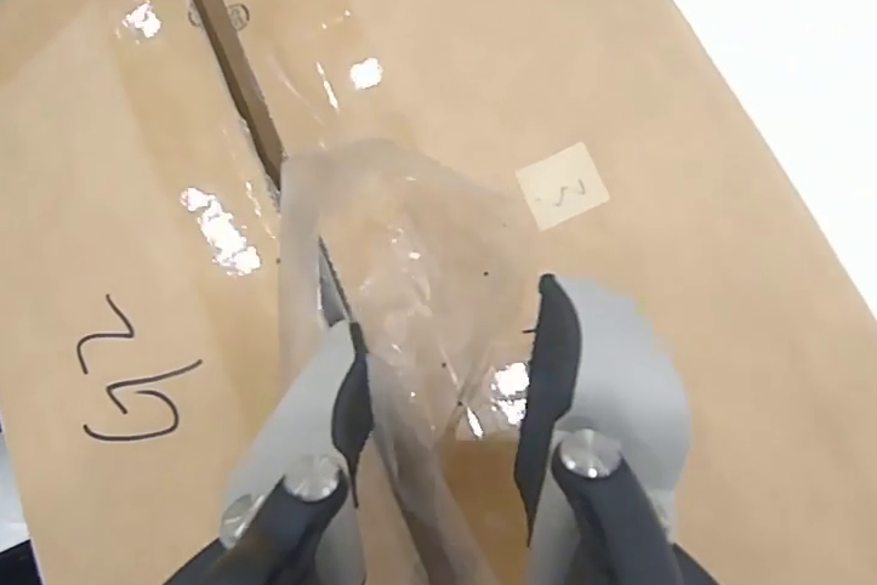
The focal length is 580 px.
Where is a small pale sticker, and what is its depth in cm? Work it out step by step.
Pixel: (563, 193)
Endpoints: (527, 202), (597, 169)
Size in the image = √((597 - 527)² + (202 - 169)²) = 77 px
Physical size ≈ 2.1 cm
Depth = focal length × physical size / size in the image = 580 × 2.1 / 77 = 15.8 cm
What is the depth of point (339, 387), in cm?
10.5
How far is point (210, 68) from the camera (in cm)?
18.2
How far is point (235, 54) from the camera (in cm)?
17.9
